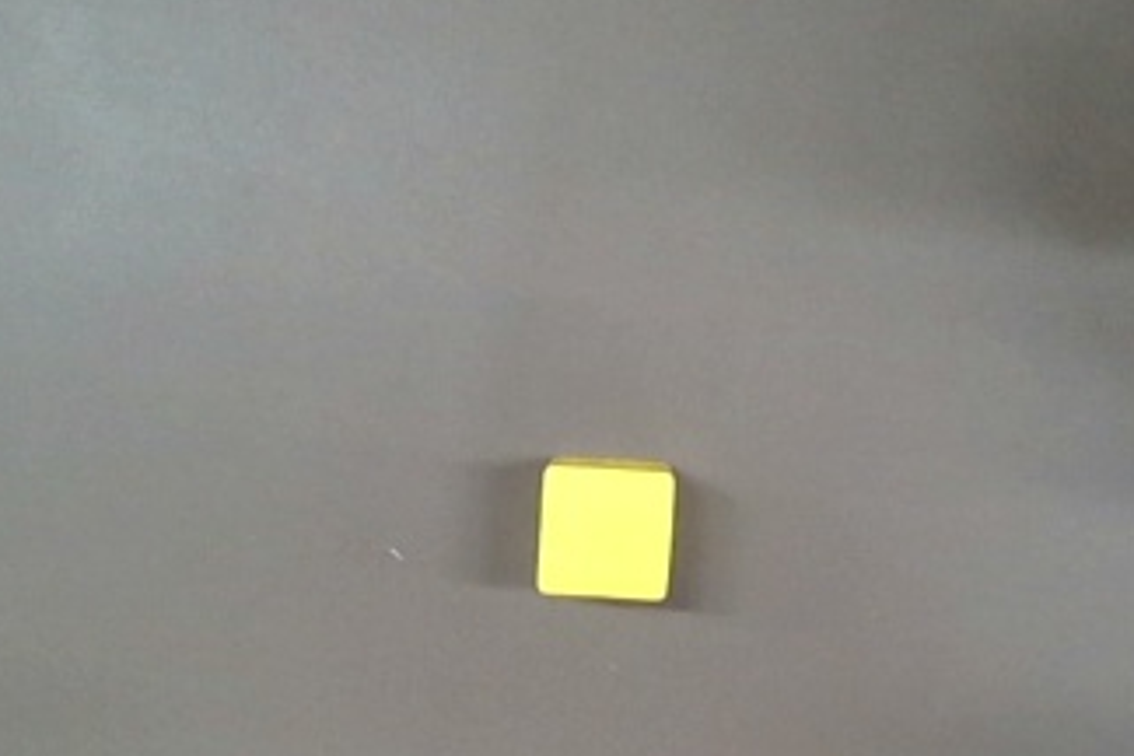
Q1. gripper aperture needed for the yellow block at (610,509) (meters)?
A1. ~0.050 meters

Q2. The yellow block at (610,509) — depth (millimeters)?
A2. ~513 millimeters

